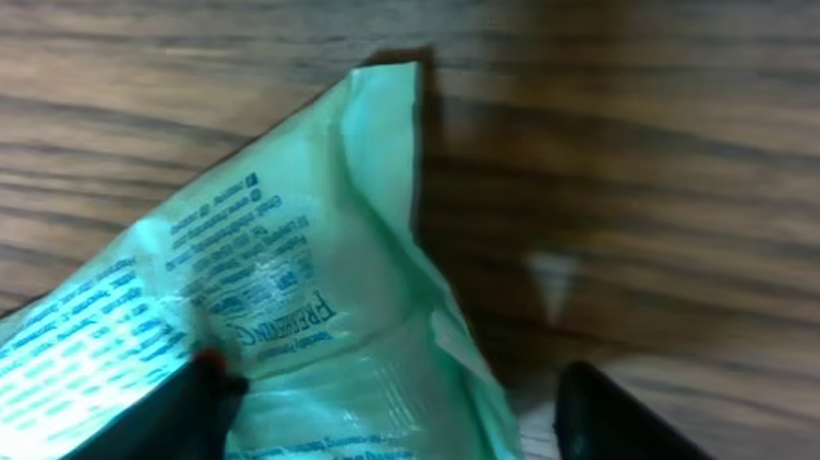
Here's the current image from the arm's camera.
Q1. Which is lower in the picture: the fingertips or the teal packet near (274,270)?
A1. the fingertips

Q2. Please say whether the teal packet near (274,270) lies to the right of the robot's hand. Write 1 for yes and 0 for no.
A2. 0

